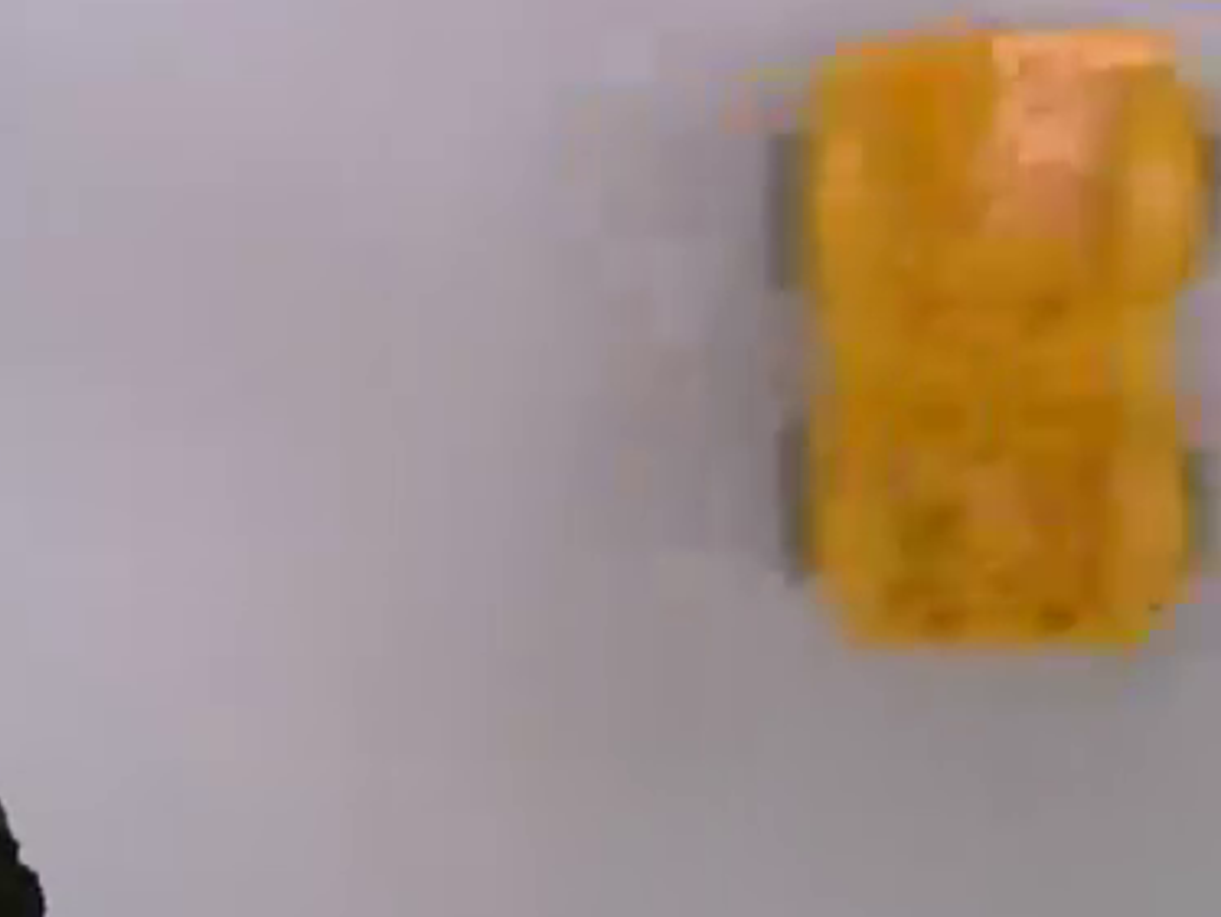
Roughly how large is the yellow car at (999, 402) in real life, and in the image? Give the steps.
Physical span: about 8.9 cm
Endpoints: (999, 31), (999, 647)
Span in pixels = 647 - 31 = 616 px
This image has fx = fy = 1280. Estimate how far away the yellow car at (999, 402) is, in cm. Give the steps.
Distance from the camera = focal length * physical span / span in pixels = 1280 * 8.9 / 616 = 18.5 cm
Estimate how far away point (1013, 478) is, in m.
0.184
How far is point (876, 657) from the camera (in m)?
0.220
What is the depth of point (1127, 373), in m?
0.177
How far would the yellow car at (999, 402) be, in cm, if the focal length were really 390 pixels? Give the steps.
Distance from the camera = focal length * physical span / span in pixels = 390 * 8.9 / 616 = 5.6 cm
